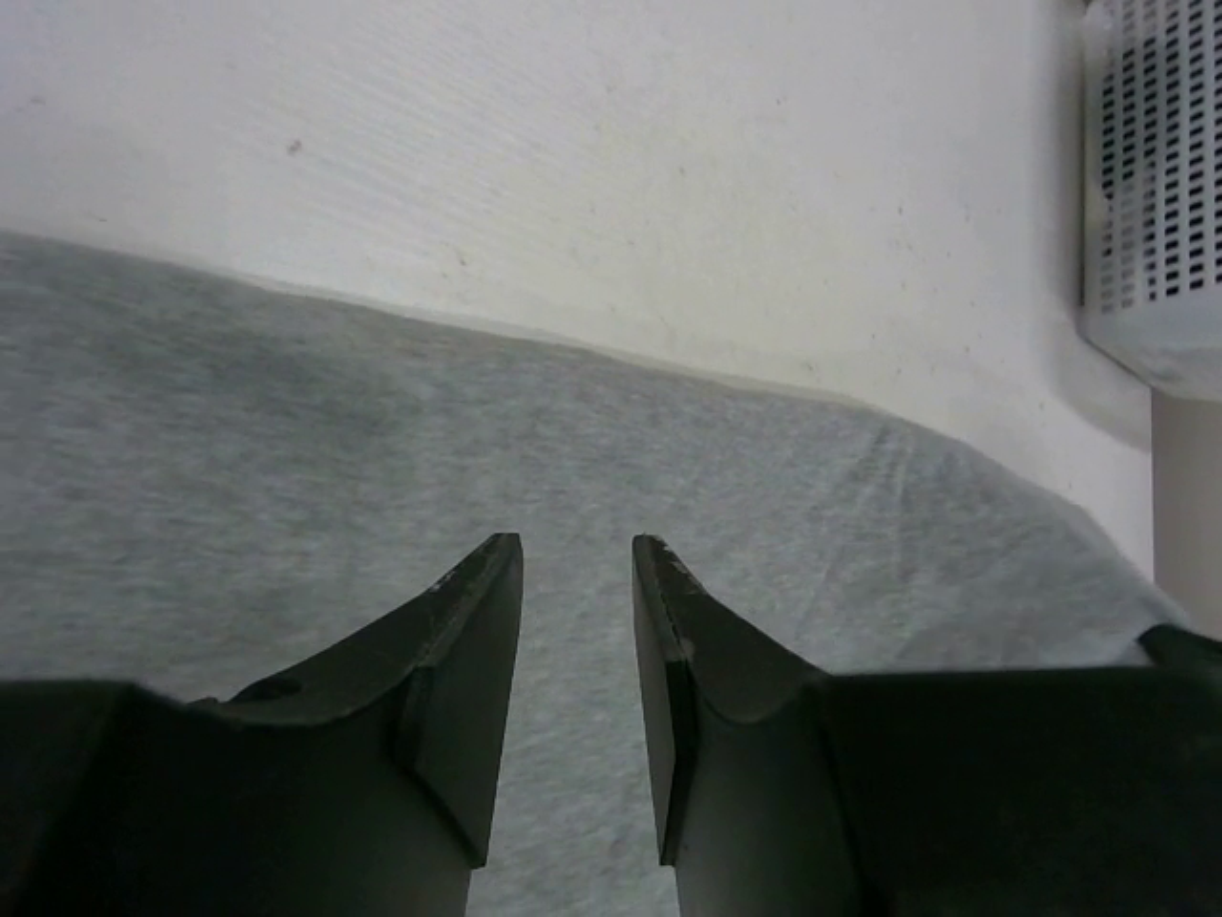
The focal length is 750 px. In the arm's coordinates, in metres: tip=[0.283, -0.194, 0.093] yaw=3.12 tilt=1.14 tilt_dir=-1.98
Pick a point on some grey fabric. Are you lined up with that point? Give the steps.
Grey fabric: at (243, 467)
Spot straight below the gripper: (402, 552)
Error right in the image: about -0.043 m
Error up in the image: about 0.021 m
Image right, in the arm's axes = (cos(yaw), sin(yaw)) = (cos(3.12), sin(3.12)) = (-1.000, 0.022)
Image up, in the arm's axes = (-sin(yaw), cos(yaw)) = (-0.022, -1.000)
Move = error right * image right + error up * image up = -0.043 * (-1.000, 0.022) + 0.021 * (-0.022, -1.000) = (0.043, -0.022) m
Target = tip + move = (0.283, -0.194) + (0.043, -0.022) = (0.326, -0.216) m
Length of the move = sqrt(0.043^2 + (-0.022)^2) = 0.048 m
Lined up (within 0.02 m)? 0.048 >= 0.02, so no
